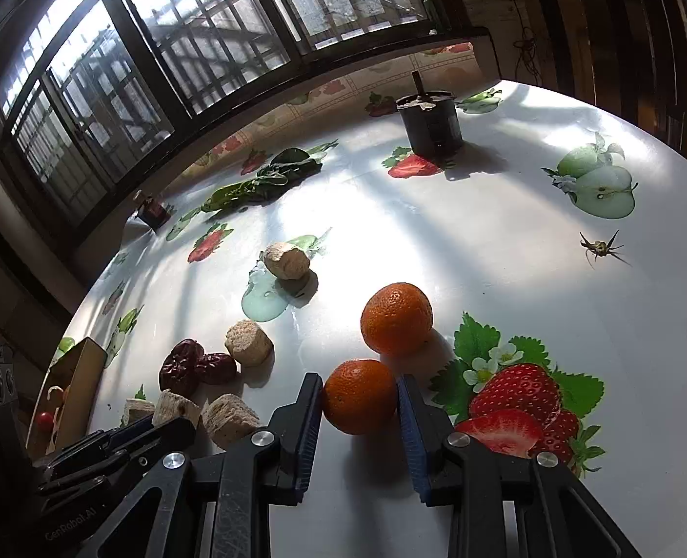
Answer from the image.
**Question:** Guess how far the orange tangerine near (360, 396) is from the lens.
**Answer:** 4.2 in.

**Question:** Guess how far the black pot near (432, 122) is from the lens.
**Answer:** 9.9 in.

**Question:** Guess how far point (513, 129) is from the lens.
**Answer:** 10.3 in.

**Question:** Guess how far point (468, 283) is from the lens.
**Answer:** 6.1 in.

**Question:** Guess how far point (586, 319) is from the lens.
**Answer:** 4.3 in.

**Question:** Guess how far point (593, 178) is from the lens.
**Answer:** 6.3 in.

